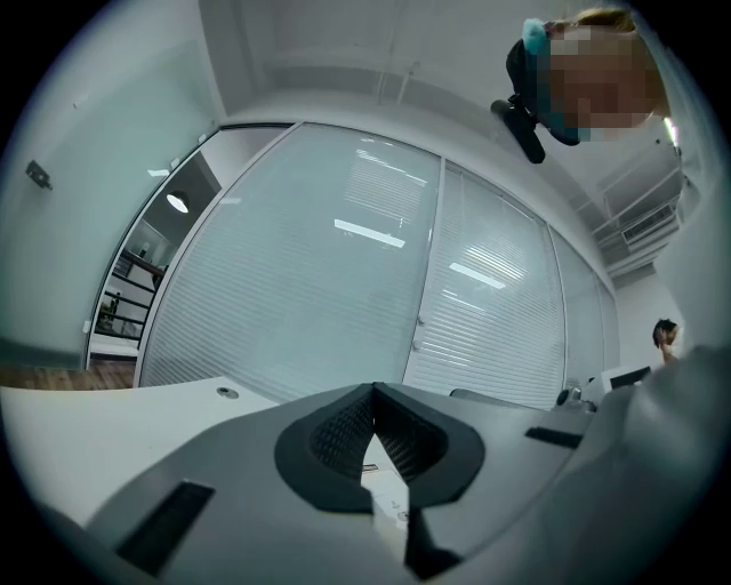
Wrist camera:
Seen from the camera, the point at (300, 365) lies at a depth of 52.3 centimeters.
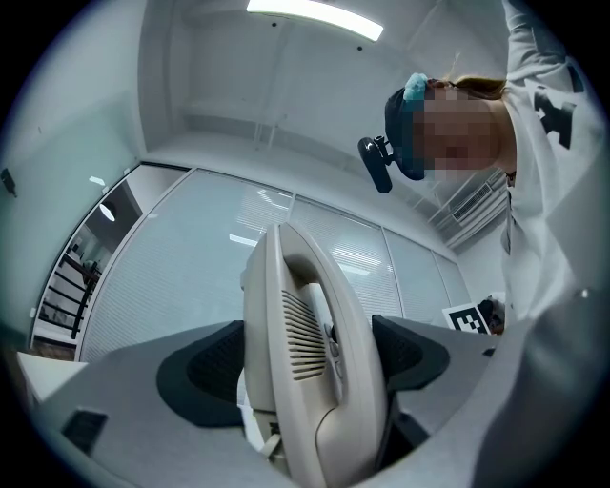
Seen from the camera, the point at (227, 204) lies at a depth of 103.9 centimeters.
